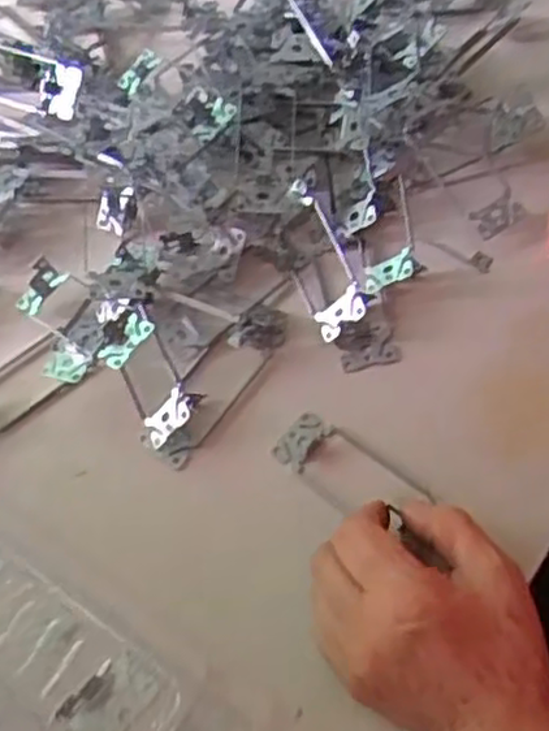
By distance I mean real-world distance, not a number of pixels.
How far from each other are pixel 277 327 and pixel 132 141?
0.163 meters

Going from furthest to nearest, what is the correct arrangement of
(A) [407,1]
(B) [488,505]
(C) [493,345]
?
(A) [407,1]
(C) [493,345]
(B) [488,505]

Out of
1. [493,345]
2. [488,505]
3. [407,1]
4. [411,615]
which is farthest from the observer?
[407,1]

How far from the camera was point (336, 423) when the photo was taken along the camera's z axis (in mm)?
499

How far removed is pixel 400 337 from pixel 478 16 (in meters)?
0.275

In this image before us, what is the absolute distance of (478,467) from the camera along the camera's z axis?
48.0 cm

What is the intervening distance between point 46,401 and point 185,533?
0.126m

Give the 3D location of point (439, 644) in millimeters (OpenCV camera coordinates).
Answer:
(71, 121, 370)

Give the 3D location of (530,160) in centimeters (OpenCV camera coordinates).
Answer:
(17.0, -13.6, 57.0)

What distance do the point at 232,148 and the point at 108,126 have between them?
8.2cm

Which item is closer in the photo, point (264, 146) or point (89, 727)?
point (89, 727)

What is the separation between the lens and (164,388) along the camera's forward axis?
1.682 ft

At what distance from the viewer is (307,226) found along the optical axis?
0.561 meters

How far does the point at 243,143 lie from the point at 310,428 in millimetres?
207

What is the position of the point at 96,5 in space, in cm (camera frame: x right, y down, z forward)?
(-13.4, -27.3, 66.7)

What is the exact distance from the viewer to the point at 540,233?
1.777ft

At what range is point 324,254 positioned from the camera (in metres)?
0.557

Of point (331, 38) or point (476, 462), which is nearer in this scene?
point (476, 462)

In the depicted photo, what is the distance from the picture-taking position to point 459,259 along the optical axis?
0.540m

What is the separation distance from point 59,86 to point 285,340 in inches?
10.15

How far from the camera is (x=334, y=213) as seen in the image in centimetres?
56.4

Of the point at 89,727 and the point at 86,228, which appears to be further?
the point at 86,228

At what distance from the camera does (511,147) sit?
56.9 cm
